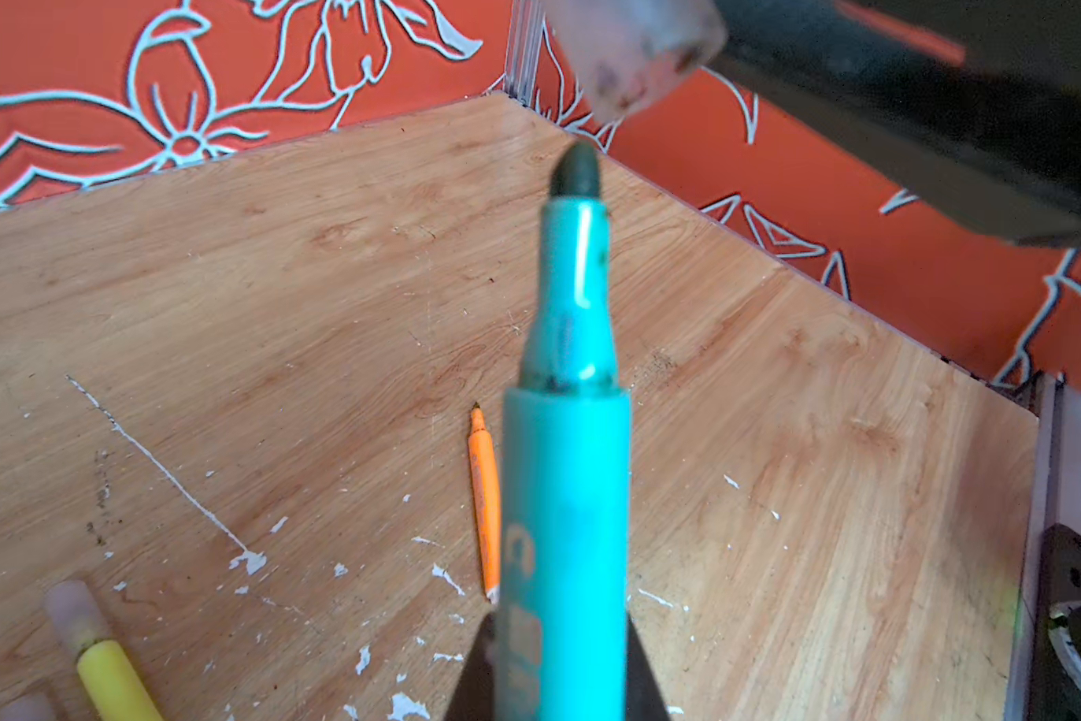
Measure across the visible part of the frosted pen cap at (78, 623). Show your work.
Actual size ≈ 3.2 cm
Edge pixels: (57, 584), (91, 645)
Apparent size = sqrt((91 - 57)^2 + (645 - 584)^2) = 70 px
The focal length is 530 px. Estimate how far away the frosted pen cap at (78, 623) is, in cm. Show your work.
Distance = focal length * actual size / apparent size = 530 * 3.2 / 70 = 24.2 cm
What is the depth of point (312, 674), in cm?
24.9
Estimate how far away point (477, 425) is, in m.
0.350
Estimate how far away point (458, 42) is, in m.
0.702
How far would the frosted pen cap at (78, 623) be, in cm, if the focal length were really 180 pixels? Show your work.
Distance = focal length * actual size / apparent size = 180 * 3.2 / 70 = 8.2 cm
